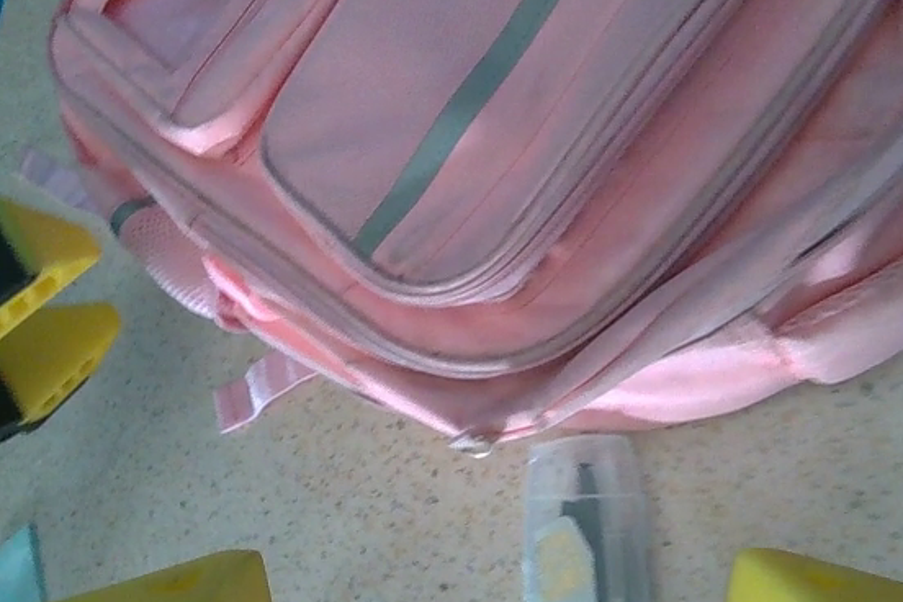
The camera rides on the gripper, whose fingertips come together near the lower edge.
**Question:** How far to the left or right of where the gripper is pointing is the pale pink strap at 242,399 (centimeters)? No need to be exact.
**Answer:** left: 14

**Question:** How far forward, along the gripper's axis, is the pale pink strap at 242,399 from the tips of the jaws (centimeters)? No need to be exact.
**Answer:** 23

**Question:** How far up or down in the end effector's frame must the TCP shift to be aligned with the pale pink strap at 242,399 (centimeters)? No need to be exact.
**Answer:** down: 11

